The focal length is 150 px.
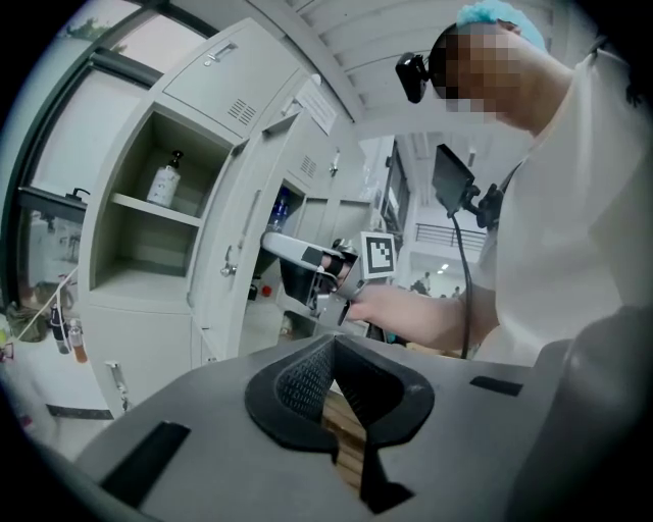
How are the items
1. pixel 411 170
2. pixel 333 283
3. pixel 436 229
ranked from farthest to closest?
pixel 436 229 > pixel 411 170 > pixel 333 283

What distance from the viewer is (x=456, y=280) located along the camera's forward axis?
14.722 ft

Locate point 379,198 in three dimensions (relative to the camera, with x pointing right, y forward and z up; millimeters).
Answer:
(739, 2175, 941)

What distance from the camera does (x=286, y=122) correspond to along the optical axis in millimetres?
212

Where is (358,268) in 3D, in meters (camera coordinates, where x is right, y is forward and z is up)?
(0.037, 0.199, -0.011)

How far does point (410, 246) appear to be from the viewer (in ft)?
17.755

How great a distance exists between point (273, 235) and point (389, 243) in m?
0.165

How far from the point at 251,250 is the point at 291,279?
0.258ft

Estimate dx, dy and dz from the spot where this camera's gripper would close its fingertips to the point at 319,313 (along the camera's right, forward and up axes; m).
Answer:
(-0.022, 0.099, -0.021)

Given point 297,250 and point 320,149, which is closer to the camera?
point 297,250

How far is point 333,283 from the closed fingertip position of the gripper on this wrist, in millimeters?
110

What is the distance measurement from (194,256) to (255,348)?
1.264 ft

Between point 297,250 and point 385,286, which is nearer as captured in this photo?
point 297,250

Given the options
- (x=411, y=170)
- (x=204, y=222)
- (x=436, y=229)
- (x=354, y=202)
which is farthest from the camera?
(x=436, y=229)

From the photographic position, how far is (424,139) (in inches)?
118.70

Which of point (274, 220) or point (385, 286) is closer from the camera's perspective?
point (385, 286)

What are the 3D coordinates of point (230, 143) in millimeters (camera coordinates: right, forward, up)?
(-257, 300, 304)

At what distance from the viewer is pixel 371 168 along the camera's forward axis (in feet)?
6.222

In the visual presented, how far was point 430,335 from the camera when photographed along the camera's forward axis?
0.224m

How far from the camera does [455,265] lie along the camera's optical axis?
4.573 m

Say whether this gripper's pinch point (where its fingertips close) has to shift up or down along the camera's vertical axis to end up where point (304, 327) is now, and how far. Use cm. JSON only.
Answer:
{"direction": "down", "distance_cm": 33.1}

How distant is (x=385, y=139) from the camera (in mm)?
2069

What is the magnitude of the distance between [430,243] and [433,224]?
0.726m

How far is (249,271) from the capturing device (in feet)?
0.616

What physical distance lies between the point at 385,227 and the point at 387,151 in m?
1.636

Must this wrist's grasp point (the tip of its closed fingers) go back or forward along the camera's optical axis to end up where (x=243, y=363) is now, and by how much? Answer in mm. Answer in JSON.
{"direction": "back", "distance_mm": 47}

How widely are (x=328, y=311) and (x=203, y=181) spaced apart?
59.2 centimetres
